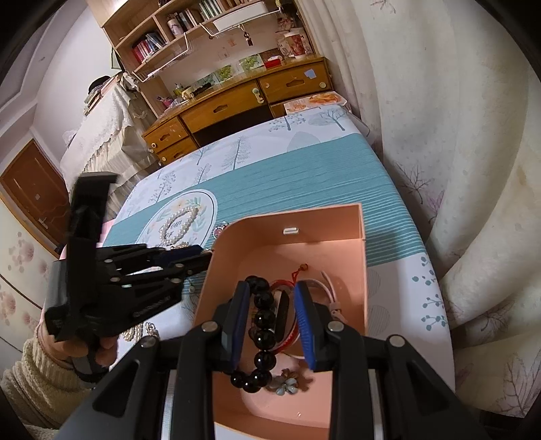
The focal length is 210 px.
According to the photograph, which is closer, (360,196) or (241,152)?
(360,196)

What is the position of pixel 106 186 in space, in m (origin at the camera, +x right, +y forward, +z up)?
(-0.097, 0.090, 0.027)

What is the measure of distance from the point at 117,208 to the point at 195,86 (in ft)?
3.990

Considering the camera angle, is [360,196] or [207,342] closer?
[207,342]

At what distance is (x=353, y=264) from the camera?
0.175 meters

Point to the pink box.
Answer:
(362, 257)

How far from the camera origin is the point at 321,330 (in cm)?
7.7

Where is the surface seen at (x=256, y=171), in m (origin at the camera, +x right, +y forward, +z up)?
(-0.025, 0.330, 0.102)

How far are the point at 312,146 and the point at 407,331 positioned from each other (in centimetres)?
29.7

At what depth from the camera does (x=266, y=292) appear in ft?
0.490

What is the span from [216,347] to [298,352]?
9.1 centimetres

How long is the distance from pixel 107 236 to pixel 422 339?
68.2 cm

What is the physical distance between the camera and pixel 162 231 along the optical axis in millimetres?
327

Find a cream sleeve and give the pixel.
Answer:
(37, 372)

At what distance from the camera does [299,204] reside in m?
0.248

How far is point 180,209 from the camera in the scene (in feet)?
1.154

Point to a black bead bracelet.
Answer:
(262,325)

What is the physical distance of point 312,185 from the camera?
25.9 centimetres

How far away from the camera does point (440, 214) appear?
0.196m

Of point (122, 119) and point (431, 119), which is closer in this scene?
point (431, 119)
